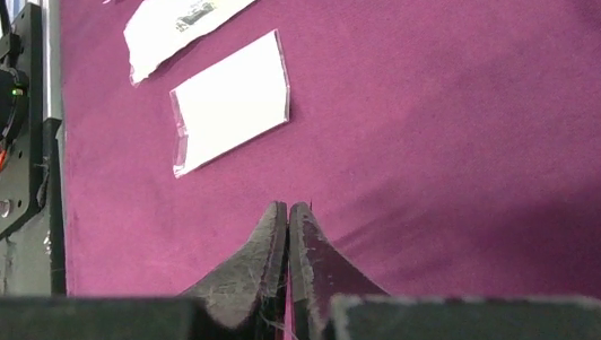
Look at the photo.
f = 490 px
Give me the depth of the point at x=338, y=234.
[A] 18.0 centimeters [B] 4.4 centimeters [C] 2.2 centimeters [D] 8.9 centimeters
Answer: A
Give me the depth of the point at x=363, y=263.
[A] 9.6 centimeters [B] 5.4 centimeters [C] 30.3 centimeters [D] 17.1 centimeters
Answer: D
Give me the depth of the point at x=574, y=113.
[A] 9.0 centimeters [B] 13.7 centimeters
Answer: B
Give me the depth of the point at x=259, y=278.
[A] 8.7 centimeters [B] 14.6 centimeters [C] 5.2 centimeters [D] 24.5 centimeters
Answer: A
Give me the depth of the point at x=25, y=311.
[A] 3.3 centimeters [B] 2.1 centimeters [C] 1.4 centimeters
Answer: A
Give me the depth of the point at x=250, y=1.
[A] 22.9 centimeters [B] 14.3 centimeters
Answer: A
